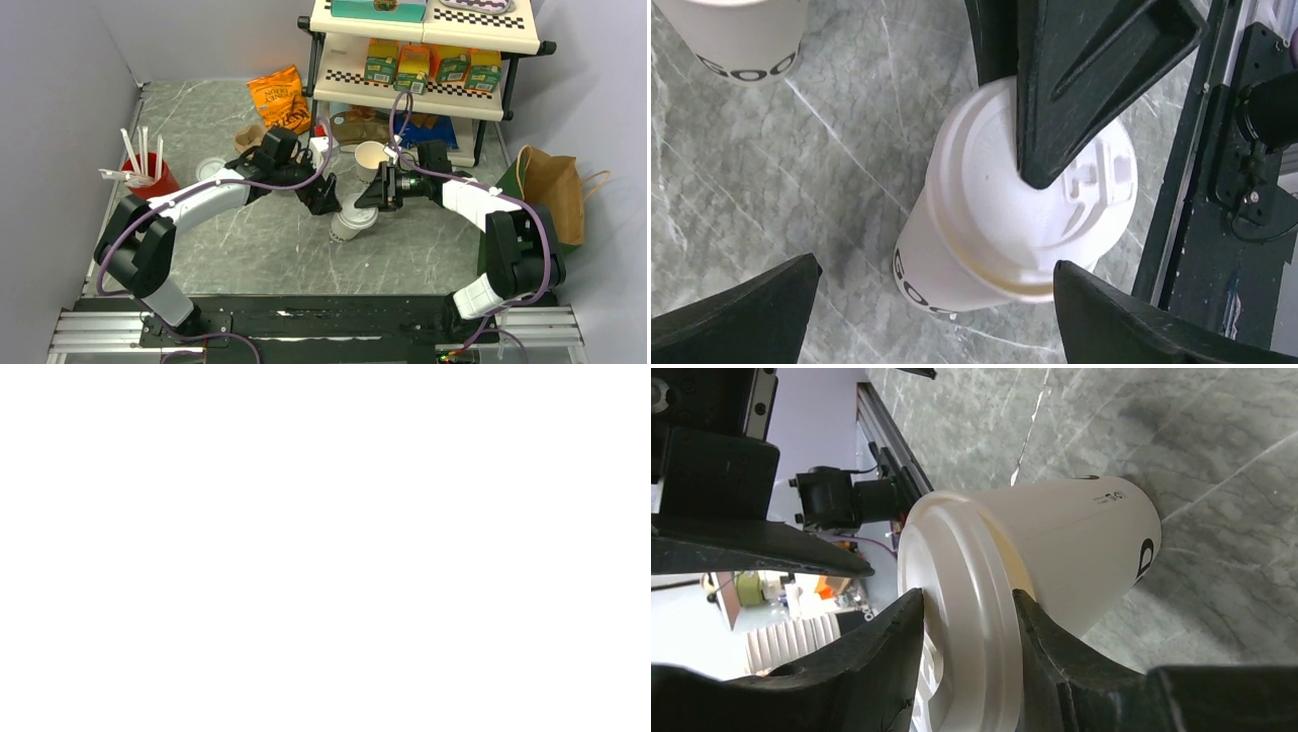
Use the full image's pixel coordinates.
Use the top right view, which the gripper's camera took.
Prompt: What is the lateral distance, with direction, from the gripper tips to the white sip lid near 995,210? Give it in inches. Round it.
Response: right by 1

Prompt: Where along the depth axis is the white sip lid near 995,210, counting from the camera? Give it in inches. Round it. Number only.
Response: 6

